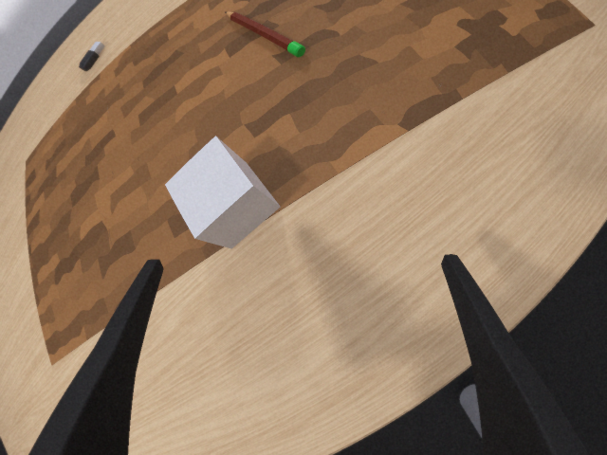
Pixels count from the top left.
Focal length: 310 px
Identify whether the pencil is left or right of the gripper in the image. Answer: left
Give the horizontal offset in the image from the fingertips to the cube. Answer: left by 4.1 centimetres
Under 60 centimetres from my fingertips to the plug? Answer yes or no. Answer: yes
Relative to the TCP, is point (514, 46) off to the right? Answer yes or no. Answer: yes
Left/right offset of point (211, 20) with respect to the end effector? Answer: left by 8.7 centimetres
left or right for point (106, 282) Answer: left
